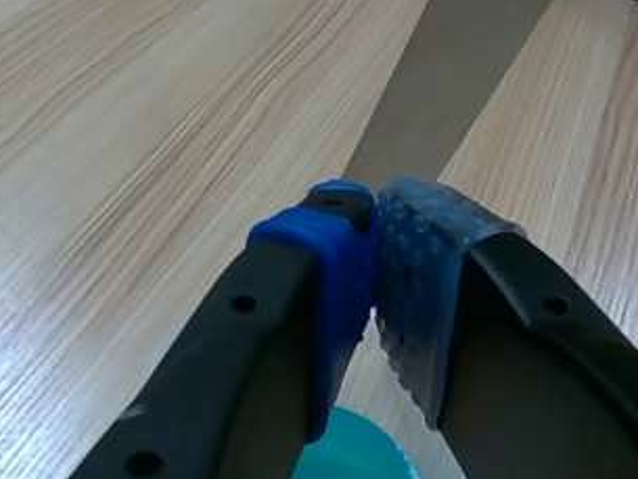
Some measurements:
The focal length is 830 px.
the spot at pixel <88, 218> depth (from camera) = 36.4cm
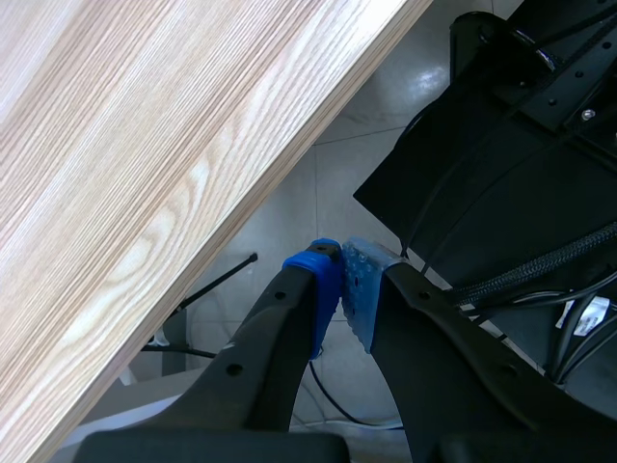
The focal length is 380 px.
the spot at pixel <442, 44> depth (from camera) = 87.9cm
